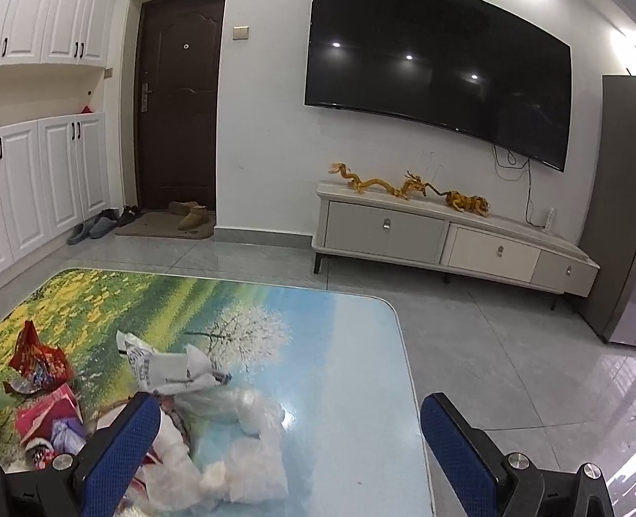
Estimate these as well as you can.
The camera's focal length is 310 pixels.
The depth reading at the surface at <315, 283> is 1.5 m.
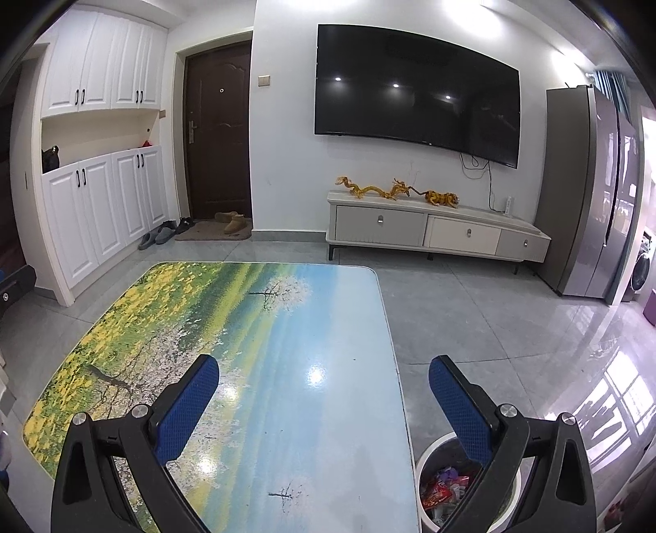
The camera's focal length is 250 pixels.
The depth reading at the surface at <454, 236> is 1.5 m.
